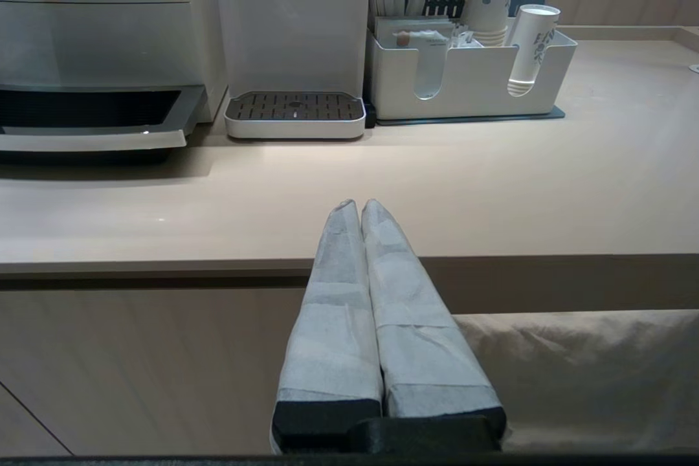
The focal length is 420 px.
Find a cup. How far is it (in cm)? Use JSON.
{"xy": [534, 26], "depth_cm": 55.6}
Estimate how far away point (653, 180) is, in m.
0.508
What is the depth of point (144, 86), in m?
0.545
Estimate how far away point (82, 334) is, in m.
0.462
